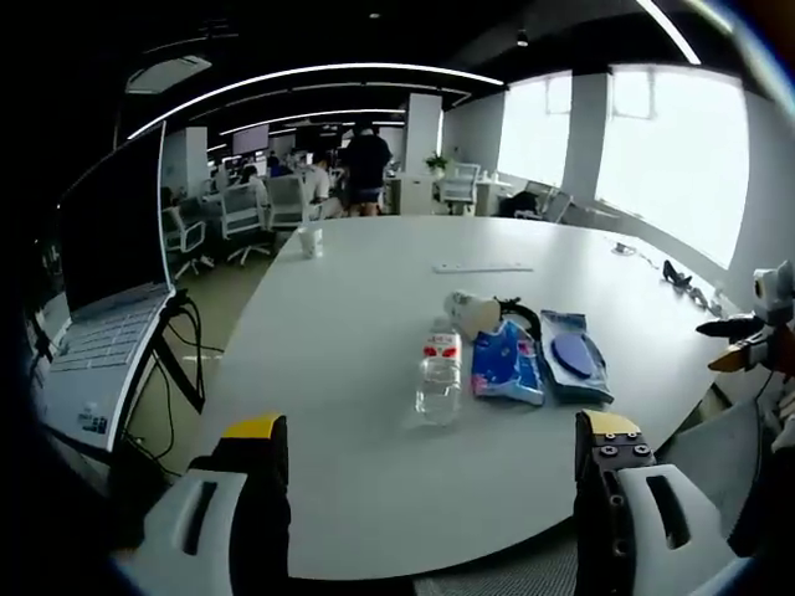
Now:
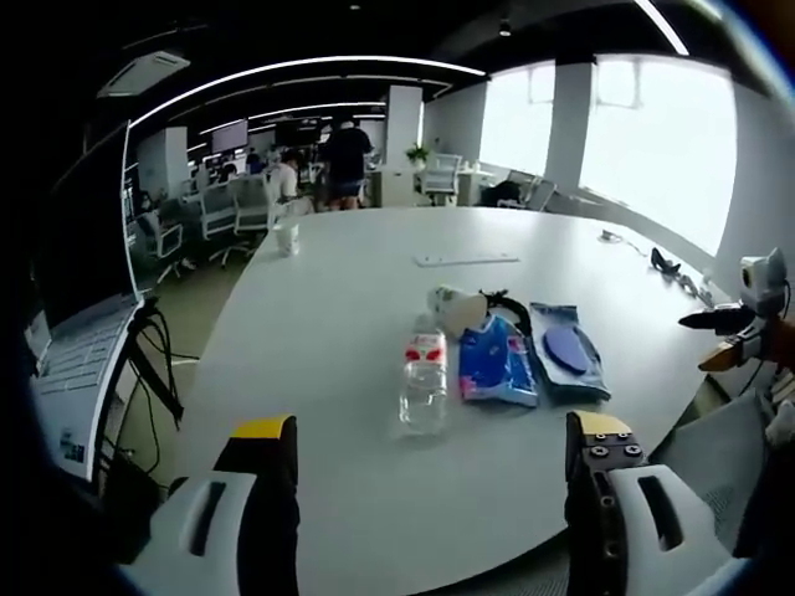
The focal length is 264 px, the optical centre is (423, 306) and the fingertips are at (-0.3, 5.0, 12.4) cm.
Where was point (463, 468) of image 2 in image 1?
[472, 458]
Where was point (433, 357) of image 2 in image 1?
[449, 355]
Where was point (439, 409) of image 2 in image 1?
[453, 401]
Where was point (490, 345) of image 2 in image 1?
[501, 347]
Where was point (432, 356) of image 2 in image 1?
[448, 354]
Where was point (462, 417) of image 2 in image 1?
[473, 412]
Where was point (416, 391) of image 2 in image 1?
[433, 385]
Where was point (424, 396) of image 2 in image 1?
[440, 389]
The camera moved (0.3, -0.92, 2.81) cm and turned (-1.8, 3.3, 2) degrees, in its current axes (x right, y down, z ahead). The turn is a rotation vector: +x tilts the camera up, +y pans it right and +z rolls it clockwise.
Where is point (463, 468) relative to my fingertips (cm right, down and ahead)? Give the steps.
Match in image 1: (472, 458)
Lens distortion: too large to triangulate
Estimated depth ≈ 23.2 cm
Right of the camera ≈ 4.2 cm
Down from the camera ≈ 16.7 cm
From the fingertips = (right, down, depth) − fingertips = (4.2, 16.7, 23.2) − (-0.3, 5.0, 12.4) = (4.5, 11.7, 10.8) cm
Between the fingers? no
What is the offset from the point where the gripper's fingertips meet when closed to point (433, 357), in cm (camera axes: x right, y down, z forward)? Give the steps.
Match in image 1: (449, 355)
Lens distortion: too large to triangulate
Estimated depth ≈ 29.2 cm
Right of the camera ≈ 1.1 cm
Down from the camera ≈ 5.8 cm
From the fingertips = (right, down, depth) − fingertips = (1.1, 5.8, 29.2) − (-0.3, 5.0, 12.4) = (1.4, 0.8, 16.8) cm
Between the fingers? no
